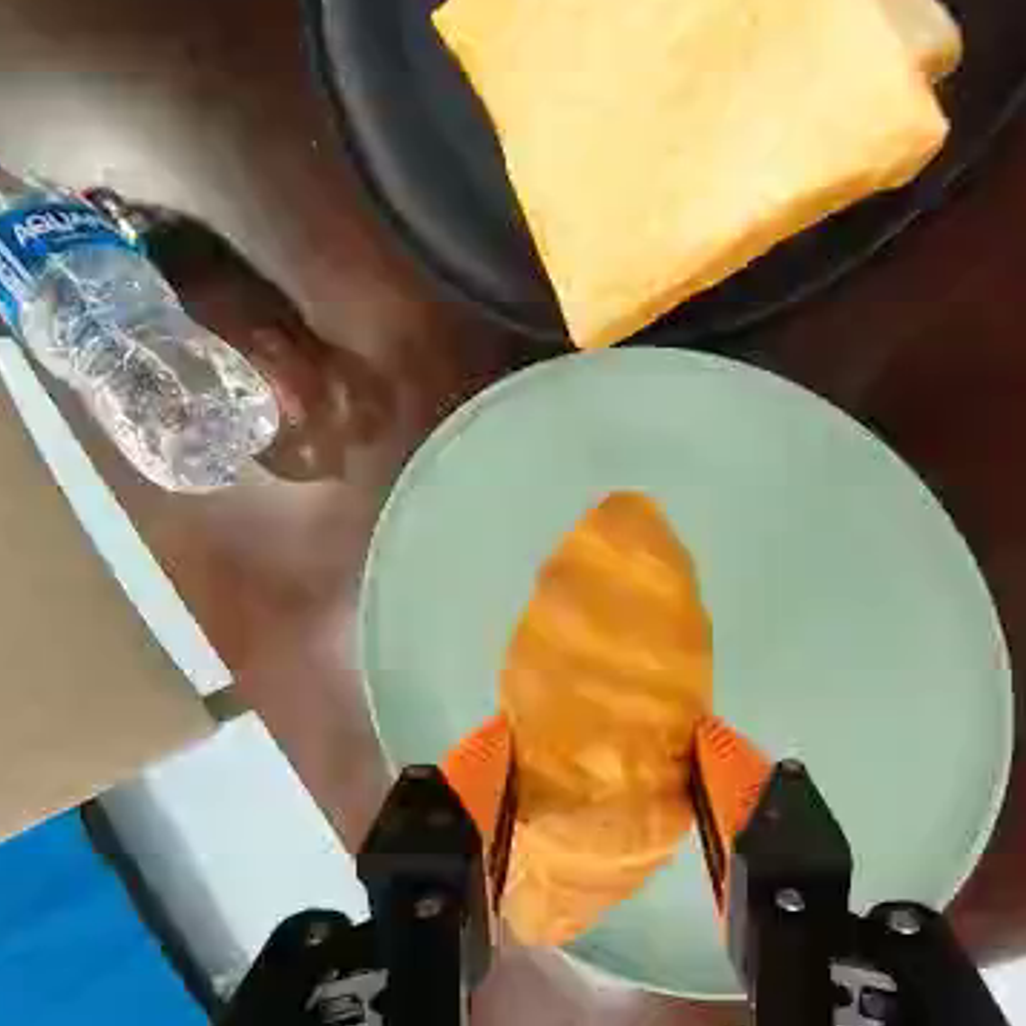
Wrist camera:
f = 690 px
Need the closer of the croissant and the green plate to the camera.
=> The croissant.
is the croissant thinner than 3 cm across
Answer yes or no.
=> No.
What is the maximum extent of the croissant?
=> Approximately 10.9 cm.
